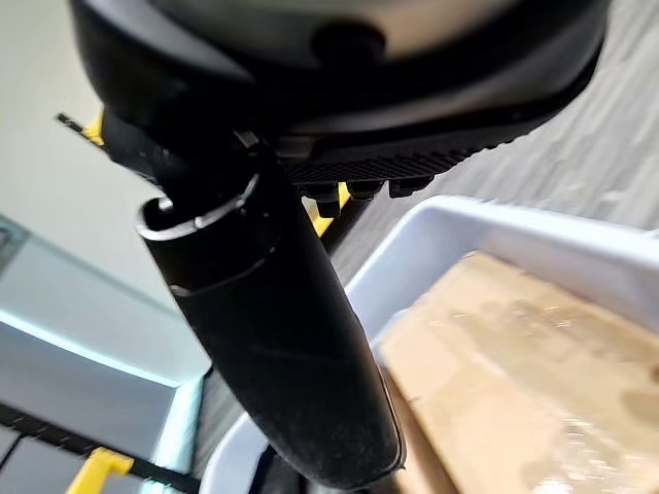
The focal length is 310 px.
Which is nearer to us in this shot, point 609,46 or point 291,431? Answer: Point 291,431 is the nearer one.
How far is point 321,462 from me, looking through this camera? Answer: Somewhere near 8.3 cm.
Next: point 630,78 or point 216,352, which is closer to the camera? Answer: Point 216,352.
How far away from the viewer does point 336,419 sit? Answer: That's 7.9 cm.
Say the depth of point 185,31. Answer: Somewhere near 4.6 cm.
